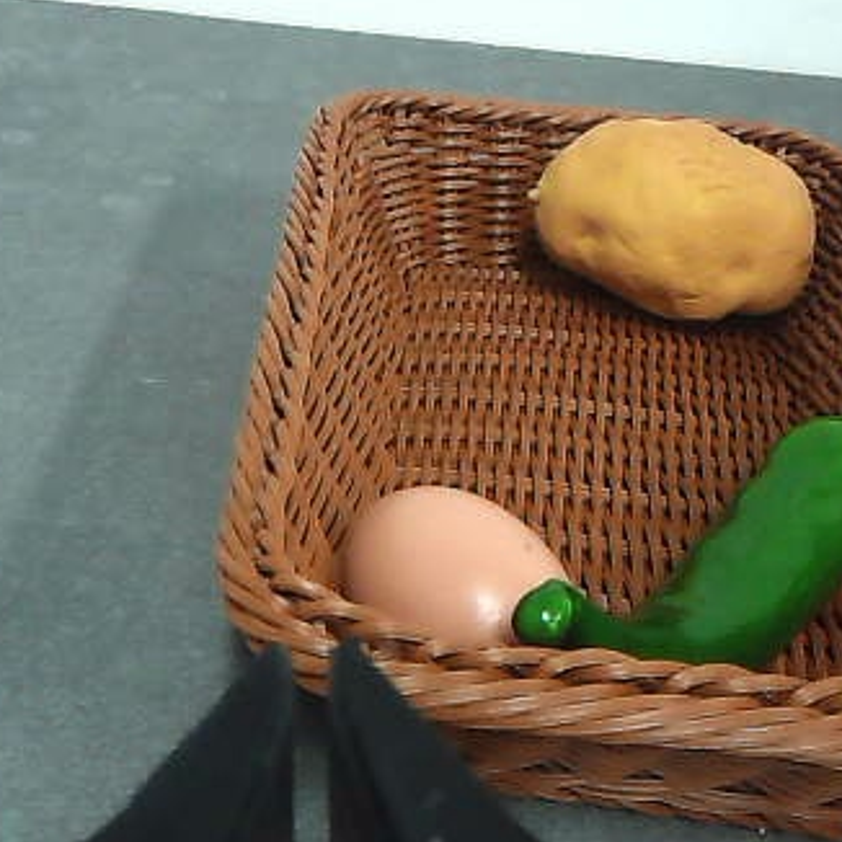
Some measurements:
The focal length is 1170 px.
Prompt: After exchanging the positions of the orange-yellow fruit @ 677,215 and the pink egg @ 448,564, would the camera see the pink egg @ 448,564 as the more distant of the two? Return JSON.
Response: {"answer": "yes"}

Prompt: If a grayscale depth render shows close things white and distant things black, which would be blacker, the pink egg @ 448,564 or the orange-yellow fruit @ 677,215? Return JSON.
Response: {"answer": "the orange-yellow fruit"}

Prompt: From which side of the photo should a sideways-moving cover start so that the green pepper @ 758,546 stays visible longer than the pink egg @ 448,564, right or left? Return JSON.
Response: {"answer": "left"}

Prompt: Making a two-panel strip of the pink egg @ 448,564 and the green pepper @ 758,546 arranged as they are in the photo, which panel goes on the right, the green pepper @ 758,546 or the pink egg @ 448,564? Return JSON.
Response: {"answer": "the green pepper"}

